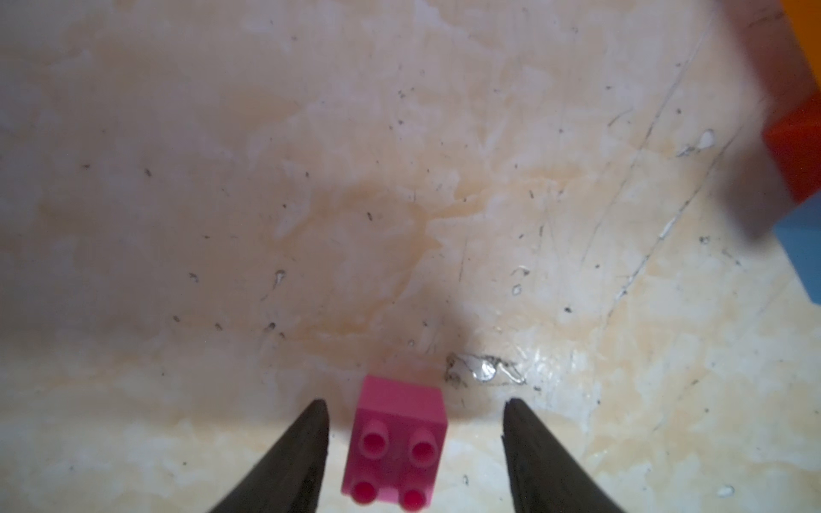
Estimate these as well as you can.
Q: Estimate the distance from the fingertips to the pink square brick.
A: Around 5 mm
